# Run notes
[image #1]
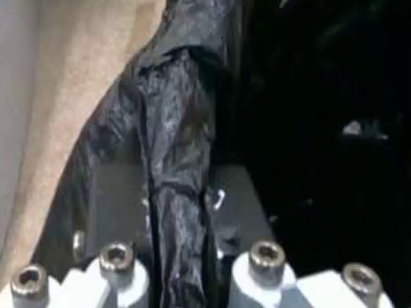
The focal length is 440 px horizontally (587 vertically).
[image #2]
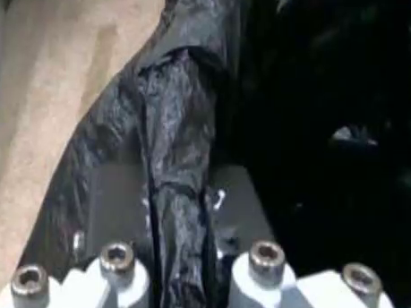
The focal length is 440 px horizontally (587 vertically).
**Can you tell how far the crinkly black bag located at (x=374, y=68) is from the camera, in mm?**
183

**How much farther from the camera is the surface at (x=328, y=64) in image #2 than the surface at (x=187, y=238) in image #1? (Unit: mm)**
68

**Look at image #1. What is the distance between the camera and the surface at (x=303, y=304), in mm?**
89

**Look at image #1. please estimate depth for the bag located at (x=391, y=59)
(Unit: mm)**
187

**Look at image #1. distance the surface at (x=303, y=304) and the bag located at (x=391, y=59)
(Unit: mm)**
122

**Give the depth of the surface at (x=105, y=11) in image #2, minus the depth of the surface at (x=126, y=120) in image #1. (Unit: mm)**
821

